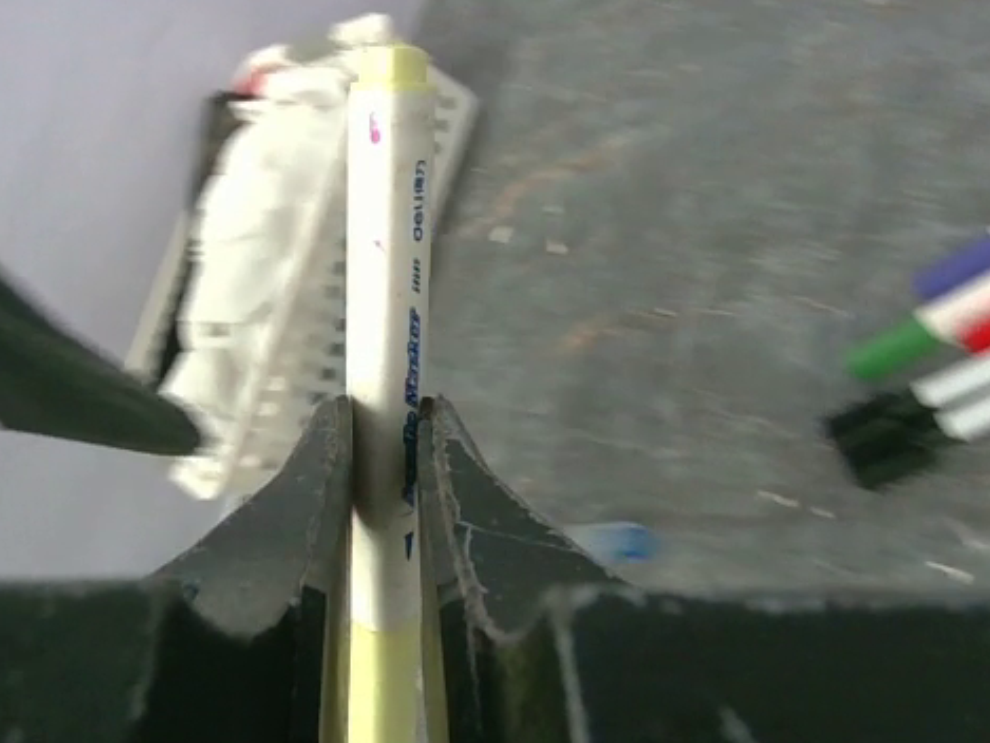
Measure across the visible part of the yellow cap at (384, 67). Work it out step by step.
Real size ≈ 1.1 cm
Opposite edges: (359, 67), (427, 67)
Size in the image = 427 − 359 = 68 px
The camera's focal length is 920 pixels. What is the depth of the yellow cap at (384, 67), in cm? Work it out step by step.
Distance = focal length × real size ÷ size in the image = 920 × 1.1 ÷ 68 = 14.9 cm
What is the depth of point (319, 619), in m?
0.08
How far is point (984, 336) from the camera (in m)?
0.28
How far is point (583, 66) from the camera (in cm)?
50.1
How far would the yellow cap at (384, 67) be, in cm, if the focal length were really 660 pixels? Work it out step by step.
Distance = focal length × real size ÷ size in the image = 660 × 1.1 ÷ 68 = 10.7 cm
